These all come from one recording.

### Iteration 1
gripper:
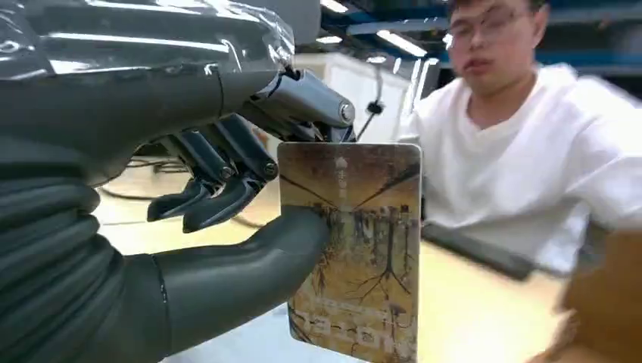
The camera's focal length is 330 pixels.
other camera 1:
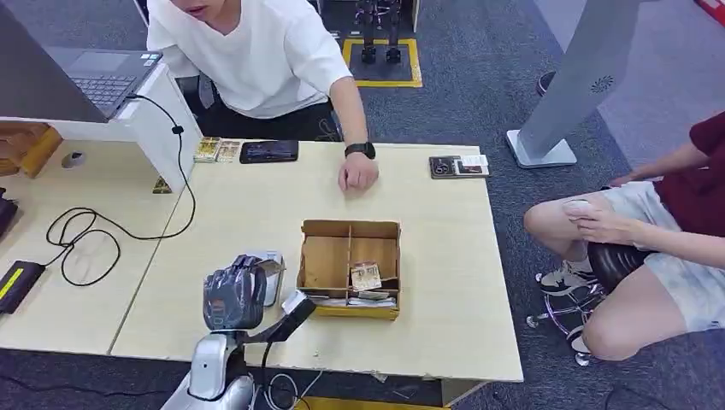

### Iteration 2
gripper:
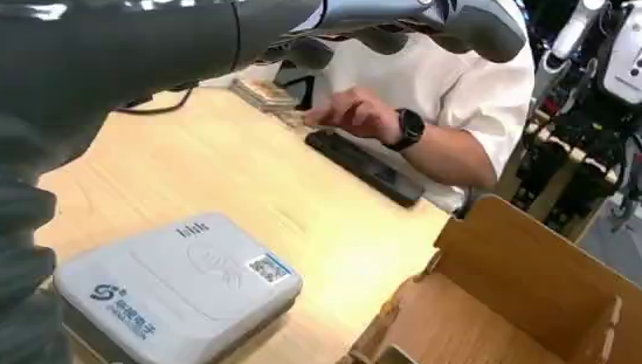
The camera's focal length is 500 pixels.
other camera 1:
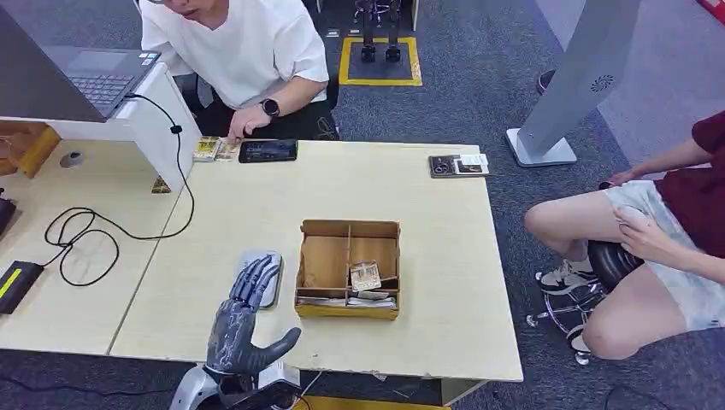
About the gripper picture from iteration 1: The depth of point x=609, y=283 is 14 centimetres.
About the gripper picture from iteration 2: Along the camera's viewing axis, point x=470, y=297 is 30 centimetres out.
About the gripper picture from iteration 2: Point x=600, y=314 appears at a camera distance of 27 centimetres.
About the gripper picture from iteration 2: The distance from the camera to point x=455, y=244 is 30 centimetres.
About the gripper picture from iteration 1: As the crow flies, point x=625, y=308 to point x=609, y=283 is 1 centimetre.
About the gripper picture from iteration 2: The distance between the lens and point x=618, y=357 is 27 centimetres.
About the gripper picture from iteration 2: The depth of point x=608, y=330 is 24 centimetres.
